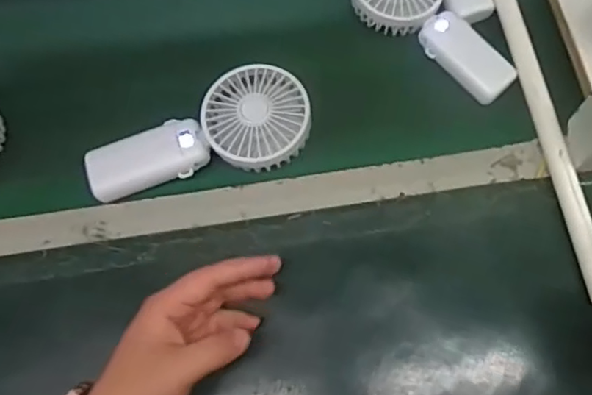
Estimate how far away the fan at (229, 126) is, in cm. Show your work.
Edge pixels: (83, 160), (311, 113)
Real size: about 19.5 cm
Apparent size = sqrt((311 - 83)^2 + (160 - 113)^2) = 233 px
Focal length: about 580 px
Distance from the camera = focal length * real size / apparent size = 580 * 19.5 / 233 = 48.5 cm
